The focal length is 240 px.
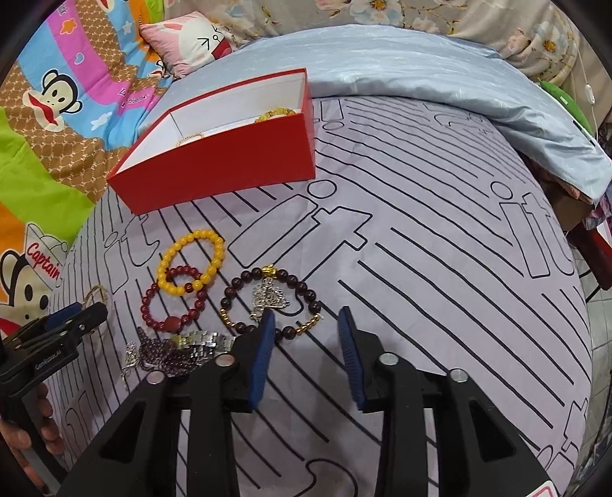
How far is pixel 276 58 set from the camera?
1.436 feet

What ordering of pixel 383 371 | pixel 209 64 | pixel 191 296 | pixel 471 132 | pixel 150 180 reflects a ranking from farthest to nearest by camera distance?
pixel 209 64 → pixel 471 132 → pixel 150 180 → pixel 191 296 → pixel 383 371

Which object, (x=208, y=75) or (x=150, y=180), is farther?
(x=208, y=75)

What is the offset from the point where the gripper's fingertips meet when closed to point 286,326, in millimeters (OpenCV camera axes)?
(-14, 5, 7)

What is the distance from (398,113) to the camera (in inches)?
9.95

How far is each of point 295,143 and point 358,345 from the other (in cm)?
15.3

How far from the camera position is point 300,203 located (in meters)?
0.190

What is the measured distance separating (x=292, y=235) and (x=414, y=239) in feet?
0.293

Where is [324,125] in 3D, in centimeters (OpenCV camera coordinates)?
(2.1, -16.0, 25.6)

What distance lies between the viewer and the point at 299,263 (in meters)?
0.162

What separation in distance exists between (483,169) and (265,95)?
296 millimetres

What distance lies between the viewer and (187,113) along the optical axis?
28.8 centimetres

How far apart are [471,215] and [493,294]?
0.225 feet

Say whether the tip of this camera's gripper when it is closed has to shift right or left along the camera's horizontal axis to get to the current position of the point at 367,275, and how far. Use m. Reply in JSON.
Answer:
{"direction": "right", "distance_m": 0.037}

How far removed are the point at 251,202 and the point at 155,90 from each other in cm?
62.7

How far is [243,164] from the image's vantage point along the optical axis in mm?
186

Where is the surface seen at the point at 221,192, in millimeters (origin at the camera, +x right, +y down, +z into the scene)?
(-84, -63, 215)

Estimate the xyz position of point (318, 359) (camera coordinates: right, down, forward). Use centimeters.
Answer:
(0.7, 5.9, 12.8)

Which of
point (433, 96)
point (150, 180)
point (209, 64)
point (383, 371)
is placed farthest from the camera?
point (209, 64)

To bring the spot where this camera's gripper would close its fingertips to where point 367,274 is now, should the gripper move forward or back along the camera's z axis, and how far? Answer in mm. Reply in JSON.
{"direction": "forward", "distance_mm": 20}

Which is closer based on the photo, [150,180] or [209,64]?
[150,180]

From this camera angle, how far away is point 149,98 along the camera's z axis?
41.5 centimetres

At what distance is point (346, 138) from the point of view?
0.761 feet

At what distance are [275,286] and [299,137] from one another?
0.372ft

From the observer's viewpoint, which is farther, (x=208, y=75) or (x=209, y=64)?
(x=209, y=64)

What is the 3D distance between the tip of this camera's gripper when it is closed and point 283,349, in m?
0.024

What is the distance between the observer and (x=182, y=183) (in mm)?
200
